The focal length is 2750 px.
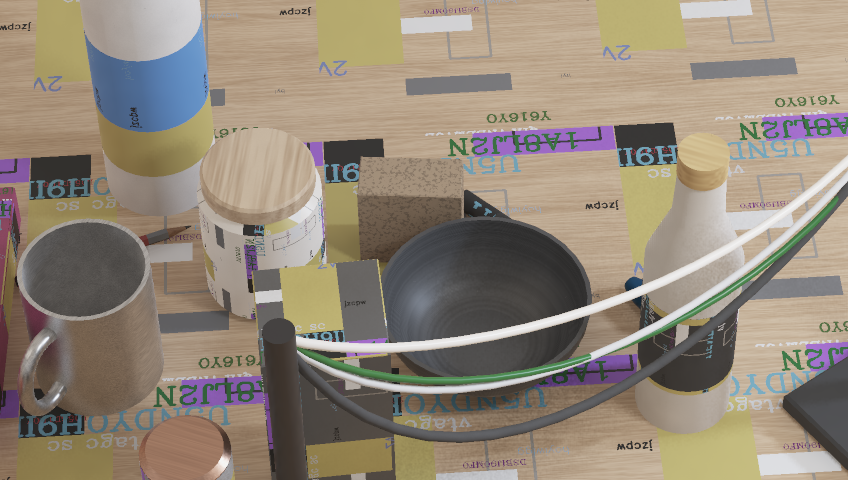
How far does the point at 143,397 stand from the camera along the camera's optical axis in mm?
1762

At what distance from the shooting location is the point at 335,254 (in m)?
1.840

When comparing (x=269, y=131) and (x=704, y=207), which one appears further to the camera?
(x=269, y=131)

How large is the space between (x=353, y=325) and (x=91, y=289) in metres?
0.295

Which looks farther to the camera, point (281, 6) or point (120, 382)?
point (281, 6)

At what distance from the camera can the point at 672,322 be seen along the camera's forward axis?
4.955 ft

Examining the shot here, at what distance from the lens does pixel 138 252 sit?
68.10 inches

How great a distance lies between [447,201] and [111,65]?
0.233 m

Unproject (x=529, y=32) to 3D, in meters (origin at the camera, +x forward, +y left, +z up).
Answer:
(1.973, -0.076, 0.149)

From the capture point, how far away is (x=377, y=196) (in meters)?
1.784

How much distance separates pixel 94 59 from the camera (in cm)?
177.1

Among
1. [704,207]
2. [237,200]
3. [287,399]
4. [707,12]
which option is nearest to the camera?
[287,399]

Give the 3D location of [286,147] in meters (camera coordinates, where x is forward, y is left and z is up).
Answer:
(1.754, 0.088, 0.059)

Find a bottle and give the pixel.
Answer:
(674, 245)

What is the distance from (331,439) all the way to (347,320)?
0.080 m

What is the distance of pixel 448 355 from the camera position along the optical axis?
1777 millimetres

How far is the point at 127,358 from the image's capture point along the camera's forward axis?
1724mm

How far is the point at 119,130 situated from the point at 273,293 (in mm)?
289
